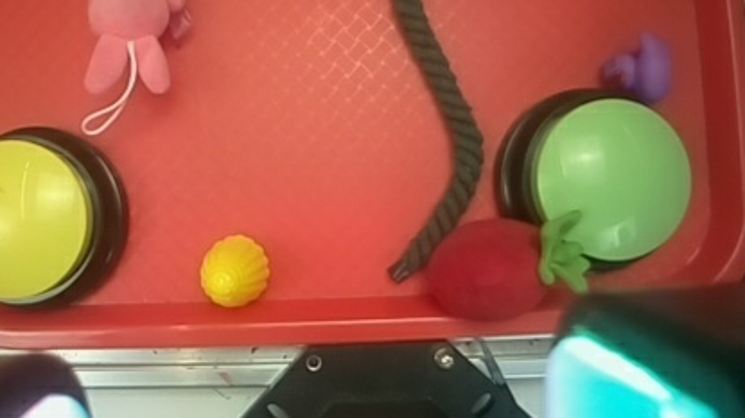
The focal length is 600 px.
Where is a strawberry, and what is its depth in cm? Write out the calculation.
Position in the image: (490, 269)
Opposite edges: (477, 219), (490, 322)
Apparent size = √((490 - 477)² + (322 - 219)²) = 104 px
Actual size ≈ 4.5 cm
Distance = focal length × actual size / apparent size = 600 × 4.5 / 104 = 26.0 cm
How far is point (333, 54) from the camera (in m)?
0.294
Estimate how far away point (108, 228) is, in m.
0.276
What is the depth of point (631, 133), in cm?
25.7
